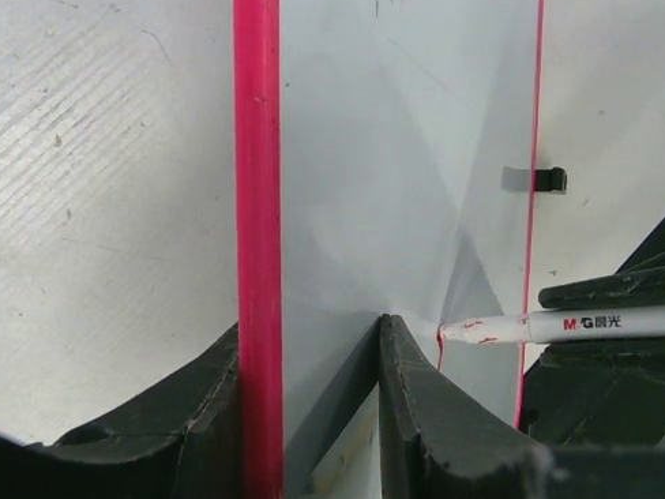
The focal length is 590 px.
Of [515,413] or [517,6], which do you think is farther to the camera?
[515,413]

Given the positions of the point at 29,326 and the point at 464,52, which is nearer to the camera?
the point at 464,52

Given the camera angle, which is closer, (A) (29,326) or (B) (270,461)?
(B) (270,461)

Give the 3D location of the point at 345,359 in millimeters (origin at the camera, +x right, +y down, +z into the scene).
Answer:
(3, 25, 132)

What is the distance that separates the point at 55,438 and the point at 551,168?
1.046ft

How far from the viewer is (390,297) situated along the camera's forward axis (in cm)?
15.4

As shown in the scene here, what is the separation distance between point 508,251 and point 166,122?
17.8cm

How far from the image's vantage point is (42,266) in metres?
0.279

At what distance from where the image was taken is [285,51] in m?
0.101

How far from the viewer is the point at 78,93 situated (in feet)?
0.898

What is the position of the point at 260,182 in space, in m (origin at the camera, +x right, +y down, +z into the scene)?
(-0.012, -0.011, 0.099)

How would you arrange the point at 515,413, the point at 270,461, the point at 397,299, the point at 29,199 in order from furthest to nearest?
the point at 515,413, the point at 29,199, the point at 397,299, the point at 270,461

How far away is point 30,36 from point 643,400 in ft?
1.451

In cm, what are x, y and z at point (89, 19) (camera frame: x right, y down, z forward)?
(-11.1, -10.5, 27.1)

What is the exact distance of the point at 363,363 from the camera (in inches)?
5.54

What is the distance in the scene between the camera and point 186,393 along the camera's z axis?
0.092 metres

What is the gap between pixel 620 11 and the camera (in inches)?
14.46

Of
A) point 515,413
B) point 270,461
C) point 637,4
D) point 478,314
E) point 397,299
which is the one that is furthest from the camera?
point 637,4

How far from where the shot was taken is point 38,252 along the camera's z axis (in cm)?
27.7

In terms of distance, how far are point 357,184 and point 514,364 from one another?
0.720 ft

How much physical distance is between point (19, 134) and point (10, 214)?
0.121 feet

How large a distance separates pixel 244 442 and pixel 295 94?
0.061 meters

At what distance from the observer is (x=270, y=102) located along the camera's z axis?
0.321ft
